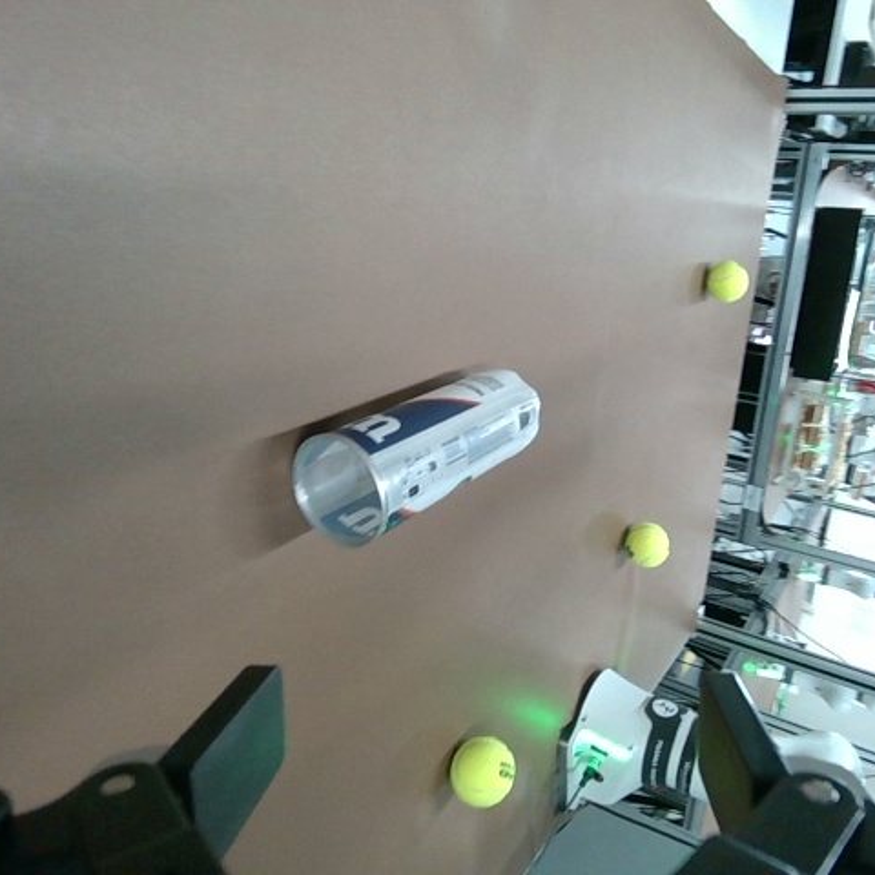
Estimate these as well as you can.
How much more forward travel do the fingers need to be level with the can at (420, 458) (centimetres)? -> About 30 centimetres.
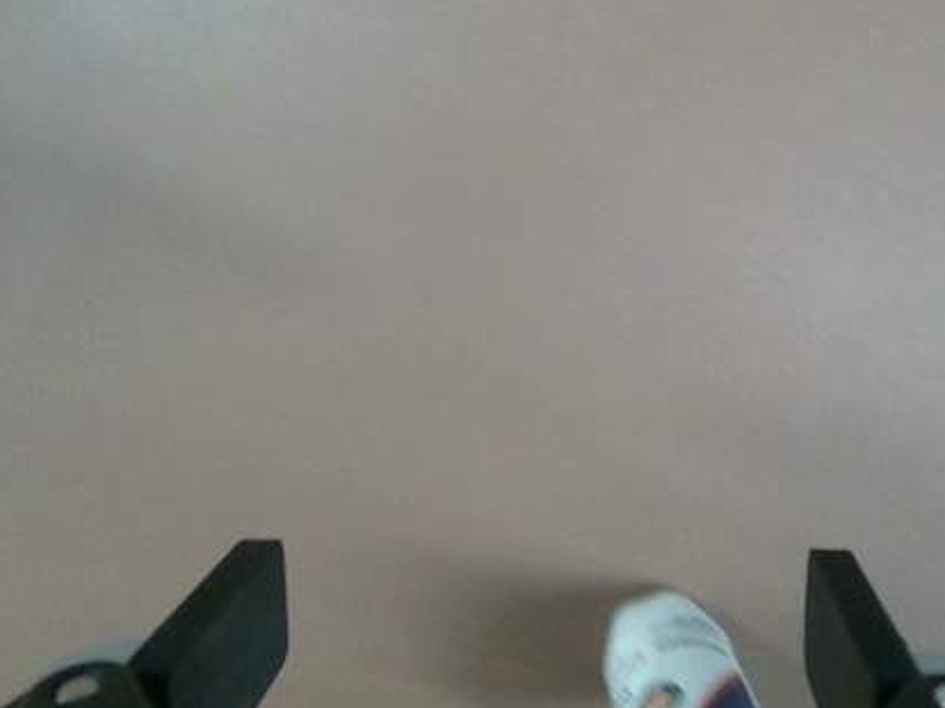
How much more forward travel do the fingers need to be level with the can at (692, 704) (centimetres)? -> About 23 centimetres.
